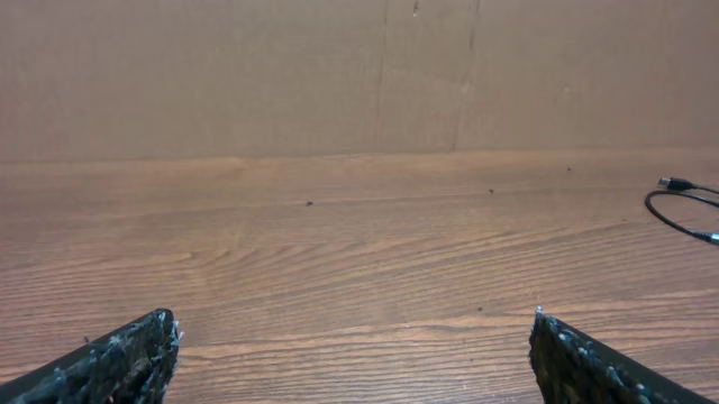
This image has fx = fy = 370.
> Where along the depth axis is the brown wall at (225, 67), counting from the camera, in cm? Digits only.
53.9
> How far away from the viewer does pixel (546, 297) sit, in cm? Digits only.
34.8
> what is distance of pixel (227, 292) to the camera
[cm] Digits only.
33.8
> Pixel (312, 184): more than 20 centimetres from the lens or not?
Yes
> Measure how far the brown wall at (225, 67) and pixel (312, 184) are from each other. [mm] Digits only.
220
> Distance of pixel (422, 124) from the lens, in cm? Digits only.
63.3
